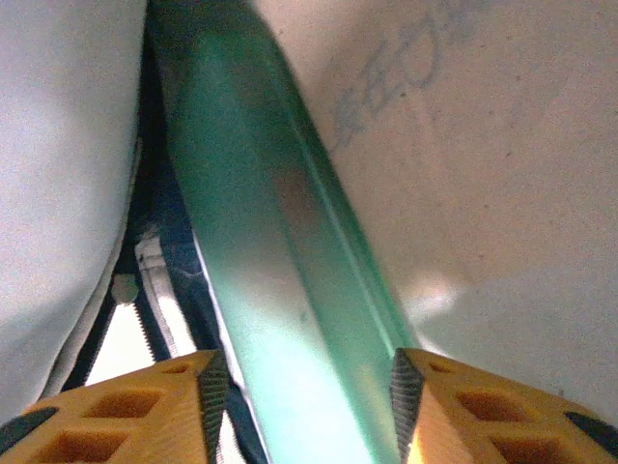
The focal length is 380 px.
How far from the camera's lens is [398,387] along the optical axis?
0.301 feet

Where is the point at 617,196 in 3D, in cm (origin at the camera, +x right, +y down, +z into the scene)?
(4.9, -0.5, 5.9)

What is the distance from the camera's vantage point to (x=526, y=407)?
0.213 ft

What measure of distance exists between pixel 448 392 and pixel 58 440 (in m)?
0.065

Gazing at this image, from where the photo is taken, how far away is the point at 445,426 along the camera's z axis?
63 millimetres

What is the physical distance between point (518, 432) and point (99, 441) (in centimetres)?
6.5

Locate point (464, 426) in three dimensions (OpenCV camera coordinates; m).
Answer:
(0.025, 0.031, 0.059)

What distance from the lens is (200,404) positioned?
0.078 meters

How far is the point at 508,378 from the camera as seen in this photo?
0.079 m

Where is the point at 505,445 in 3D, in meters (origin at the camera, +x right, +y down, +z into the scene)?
(0.031, 0.033, 0.058)

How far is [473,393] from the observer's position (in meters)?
0.071

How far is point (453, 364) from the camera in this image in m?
0.080

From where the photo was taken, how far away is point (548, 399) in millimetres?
66

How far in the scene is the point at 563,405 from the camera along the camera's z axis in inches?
2.54
